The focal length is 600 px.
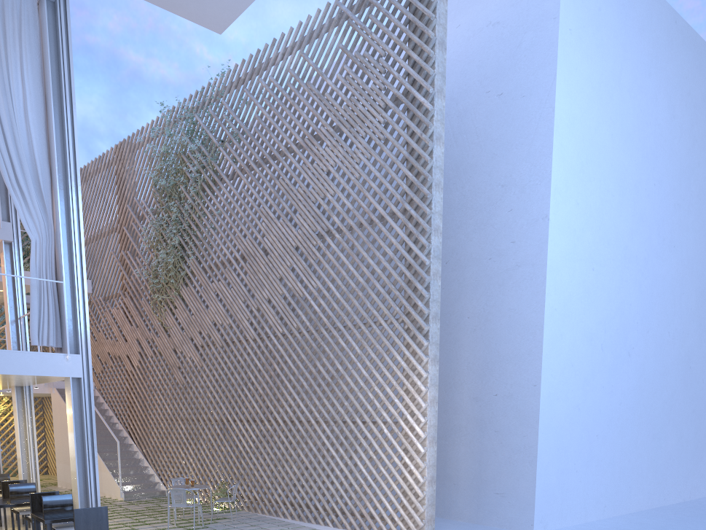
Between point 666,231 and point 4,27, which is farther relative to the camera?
point 666,231

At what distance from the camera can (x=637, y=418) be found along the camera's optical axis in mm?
5814

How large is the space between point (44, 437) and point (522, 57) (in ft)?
27.4

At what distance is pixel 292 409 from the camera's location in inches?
290

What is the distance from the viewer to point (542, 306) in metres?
4.96

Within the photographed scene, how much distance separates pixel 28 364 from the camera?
14.0 ft

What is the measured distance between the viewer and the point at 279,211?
585cm

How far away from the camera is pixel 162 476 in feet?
22.3

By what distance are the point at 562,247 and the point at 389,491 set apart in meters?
2.37

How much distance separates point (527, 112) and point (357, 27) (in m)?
1.43

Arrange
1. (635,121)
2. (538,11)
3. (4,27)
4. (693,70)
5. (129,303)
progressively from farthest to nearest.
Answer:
(129,303)
(693,70)
(635,121)
(538,11)
(4,27)

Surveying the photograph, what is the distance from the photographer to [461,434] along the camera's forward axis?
531 cm

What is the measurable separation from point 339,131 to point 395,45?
752mm

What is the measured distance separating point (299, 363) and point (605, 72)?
3.41 meters

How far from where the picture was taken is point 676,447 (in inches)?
250

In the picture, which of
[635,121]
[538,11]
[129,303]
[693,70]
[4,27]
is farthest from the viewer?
[129,303]

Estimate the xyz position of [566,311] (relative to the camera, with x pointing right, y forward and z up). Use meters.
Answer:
(1.74, 5.14, -0.36)

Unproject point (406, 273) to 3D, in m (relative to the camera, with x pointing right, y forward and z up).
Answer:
(0.39, 4.71, -0.06)

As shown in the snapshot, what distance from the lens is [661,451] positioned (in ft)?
20.1

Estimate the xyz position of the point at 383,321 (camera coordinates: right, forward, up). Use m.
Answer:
(0.23, 4.80, -0.41)

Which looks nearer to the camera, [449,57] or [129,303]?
[449,57]

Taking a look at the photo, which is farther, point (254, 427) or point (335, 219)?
point (254, 427)

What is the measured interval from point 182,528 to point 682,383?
17.8 feet
